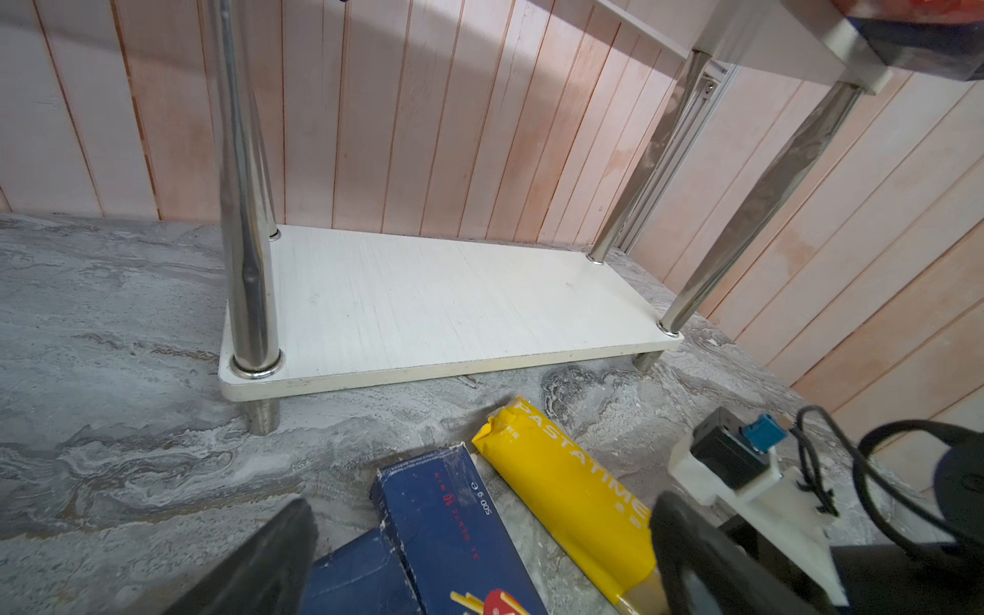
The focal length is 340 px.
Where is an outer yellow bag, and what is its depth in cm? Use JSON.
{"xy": [586, 509], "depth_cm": 25.7}
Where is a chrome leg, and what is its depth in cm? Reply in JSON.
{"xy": [684, 90], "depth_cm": 42.6}
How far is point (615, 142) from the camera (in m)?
0.717
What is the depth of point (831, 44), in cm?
23.8
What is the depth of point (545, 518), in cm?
26.5
